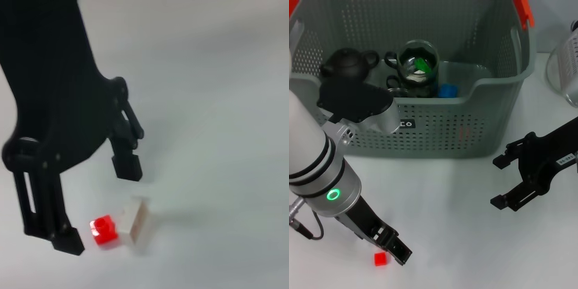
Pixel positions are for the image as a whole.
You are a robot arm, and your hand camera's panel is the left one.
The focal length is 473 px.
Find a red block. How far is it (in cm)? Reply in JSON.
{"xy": [104, 228], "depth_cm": 33.1}
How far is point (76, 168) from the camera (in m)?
0.385
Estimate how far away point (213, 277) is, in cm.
30.6
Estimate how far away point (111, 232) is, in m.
0.334
